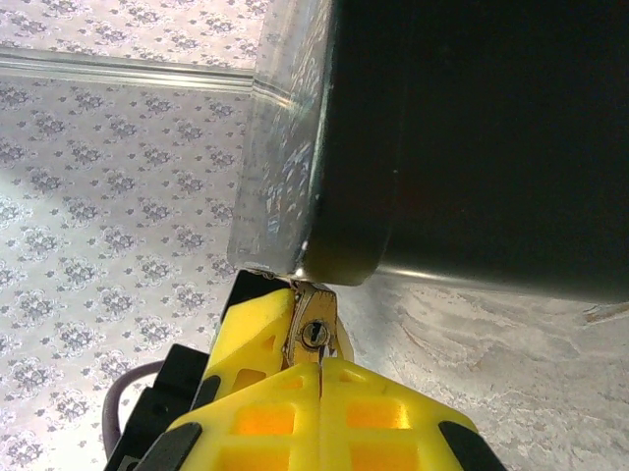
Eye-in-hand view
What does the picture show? Yellow gripper jaws are close to a small brass-coloured metal fitting at the edge of a large, dark, glossy object.
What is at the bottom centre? Yellow gripper jaws
What's the camera depth reading for the spot at pixel (407, 297)? Roughly is fine. The spot at pixel (407, 297) appears at a camera distance of 25 centimeters.
Work out whether the spot at pixel (143, 291) or the spot at pixel (357, 304) is the more distant one. In terms of distance to the camera, between the spot at pixel (143, 291) and the spot at pixel (357, 304) the larger belongs to the spot at pixel (143, 291).
How far away does the point at (313, 332) sit from the point where this was shot? Roughly is fine. The distance from the camera to the point at (313, 332) comes out to 12 centimeters.
Give me the range from the camera to the spot at pixel (507, 453). Roughly is fine. In this image, the depth of the spot at pixel (507, 453) is roughly 17 centimeters.
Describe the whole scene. A large, dark, glossy object with a shiny, reflective side fills the upper right, and a small brass-coloured metal fitting is at its lower edge. Yellow gripper jaws with orange recesses reach up from the bottom, next to black parts and a dark cable. Behind them are a pale floral-patterned surface on the left and a grey, textured surface on the lower right.
